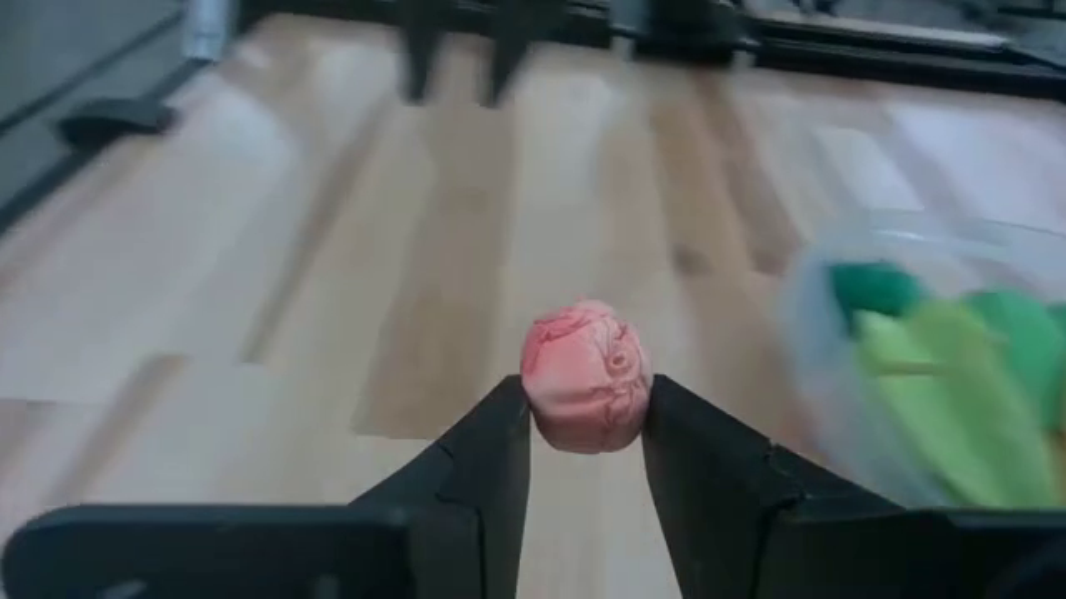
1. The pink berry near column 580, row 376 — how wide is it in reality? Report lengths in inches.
That'd be about 0.9in.
